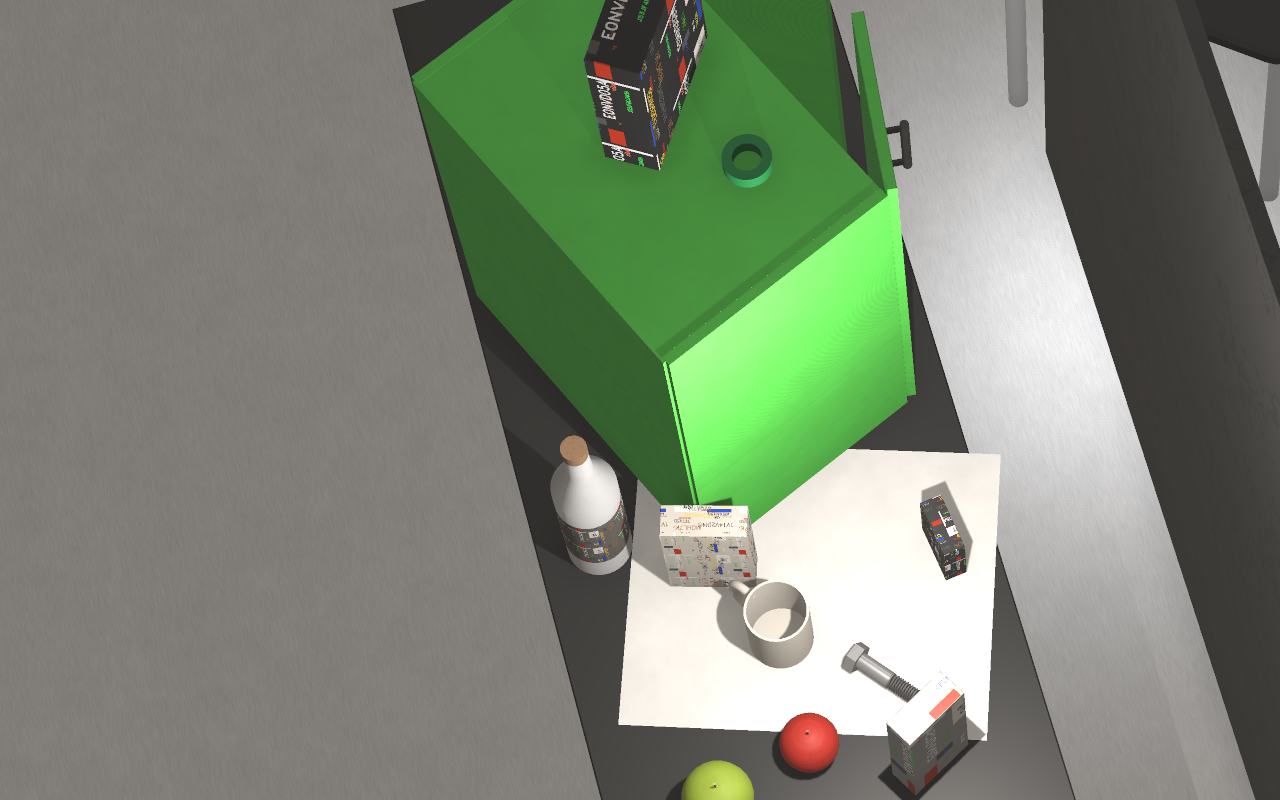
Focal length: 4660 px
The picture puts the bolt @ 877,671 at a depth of 5.3 meters.
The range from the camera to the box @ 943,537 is 5.3 meters.
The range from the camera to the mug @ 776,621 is 5.3 meters.
